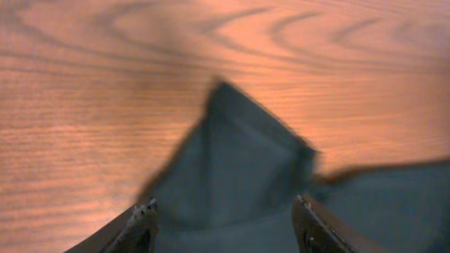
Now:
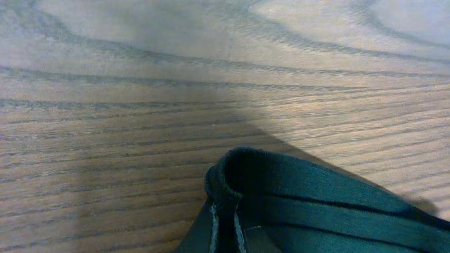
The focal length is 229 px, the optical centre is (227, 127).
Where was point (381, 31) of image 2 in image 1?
[287, 45]
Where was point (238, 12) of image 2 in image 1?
[209, 32]
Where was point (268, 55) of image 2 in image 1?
[223, 55]
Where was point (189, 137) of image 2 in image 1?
[183, 90]
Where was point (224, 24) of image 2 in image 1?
[202, 38]
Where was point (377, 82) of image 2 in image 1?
[279, 72]
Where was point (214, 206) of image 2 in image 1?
on the gripper
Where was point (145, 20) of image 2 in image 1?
[164, 34]
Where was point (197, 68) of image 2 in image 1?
[188, 59]
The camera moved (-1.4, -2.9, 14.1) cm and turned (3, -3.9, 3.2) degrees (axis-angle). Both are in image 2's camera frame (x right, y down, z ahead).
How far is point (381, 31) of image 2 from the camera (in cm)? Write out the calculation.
Same point in image 1: (287, 45)
Lens distortion: small
Without the rotation = (287, 45) rotated by (-3, 3.9, -3.2) degrees = (298, 53)
Disparity in x = 298 − 381 = -83 px
Pixels from centre = 298 − 227 = 71 px
Depth = (focal length × move right − pixels from centre × move ahead) ÷ disparity = (229 × (-1.4) − 71 × 14.1) ÷ (-83) = (-320.6 − 1001.1) ÷ (-83) = -1321.7 ÷ (-83) = 15.9 cm
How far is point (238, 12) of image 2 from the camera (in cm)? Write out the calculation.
Same point in image 1: (209, 32)
Lens distortion: small
Without the rotation = (209, 32) rotated by (-3, 3.9, -3.2) degrees = (220, 47)
Disparity in y = 47 − 12 = 35 px
Pixels from centre = 47 − 127 = -80 px
Depth = (focal length × move down − pixels from centre × move ahead) ÷ disparity = (229 × (-2.9) − (-80) × 14.1) ÷ 35 = (-664.1 − (-1128)) ÷ 35 = 463.9 ÷ 35 = 13.3 cm
